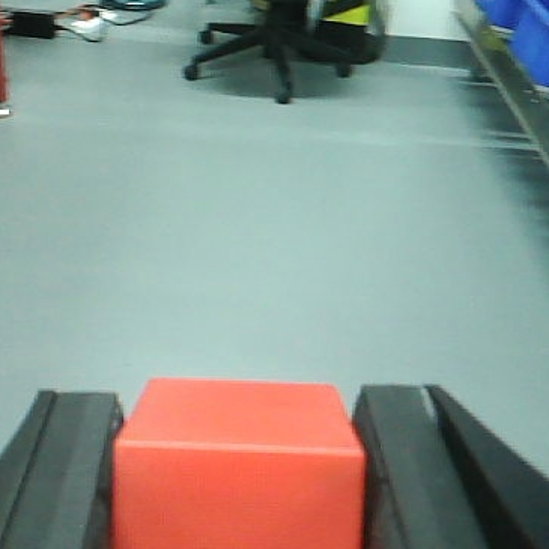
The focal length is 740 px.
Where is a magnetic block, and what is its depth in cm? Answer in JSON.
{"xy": [238, 474], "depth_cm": 9.9}
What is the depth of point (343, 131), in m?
2.419
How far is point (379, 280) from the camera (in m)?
1.781
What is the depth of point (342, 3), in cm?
284.8
